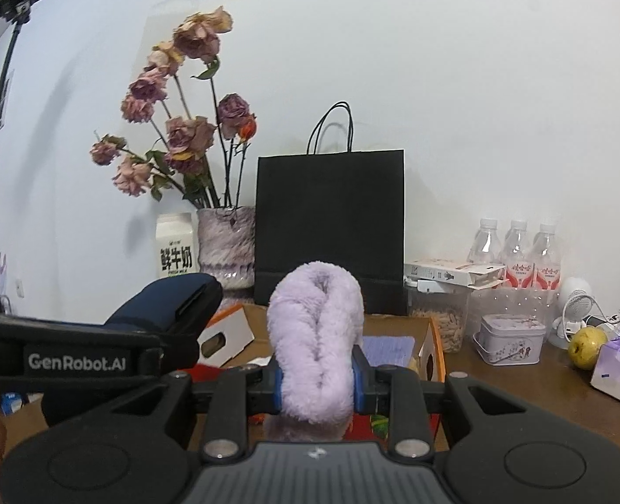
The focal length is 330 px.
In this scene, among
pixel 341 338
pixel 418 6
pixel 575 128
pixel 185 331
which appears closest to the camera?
pixel 341 338

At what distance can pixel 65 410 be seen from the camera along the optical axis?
65 mm

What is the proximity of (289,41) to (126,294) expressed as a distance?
77.7 cm

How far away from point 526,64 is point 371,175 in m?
0.433

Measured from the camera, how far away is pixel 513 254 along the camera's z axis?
0.510 m

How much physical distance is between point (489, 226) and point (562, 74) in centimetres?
39.3

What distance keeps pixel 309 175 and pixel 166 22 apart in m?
0.700

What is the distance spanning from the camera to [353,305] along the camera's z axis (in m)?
0.144

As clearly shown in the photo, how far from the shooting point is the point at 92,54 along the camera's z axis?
2.578ft

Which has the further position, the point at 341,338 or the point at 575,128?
the point at 575,128

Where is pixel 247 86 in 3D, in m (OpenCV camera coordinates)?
(-0.139, -0.366, 0.644)

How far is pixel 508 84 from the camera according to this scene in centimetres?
48.8

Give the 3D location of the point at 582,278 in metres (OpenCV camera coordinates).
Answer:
(0.548, 0.040, 0.485)

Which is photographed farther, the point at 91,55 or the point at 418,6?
the point at 91,55

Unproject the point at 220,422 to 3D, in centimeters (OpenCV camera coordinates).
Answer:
(-2.0, 3.8, 6.4)

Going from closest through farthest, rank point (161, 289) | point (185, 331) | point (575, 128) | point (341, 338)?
point (341, 338) → point (185, 331) → point (161, 289) → point (575, 128)

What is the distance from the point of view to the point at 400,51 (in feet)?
1.781

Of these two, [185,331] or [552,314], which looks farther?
[552,314]

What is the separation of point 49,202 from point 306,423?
1.287m

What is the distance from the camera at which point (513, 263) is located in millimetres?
492

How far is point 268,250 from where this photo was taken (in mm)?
552

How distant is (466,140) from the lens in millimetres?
533

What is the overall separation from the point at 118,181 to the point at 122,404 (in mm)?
515
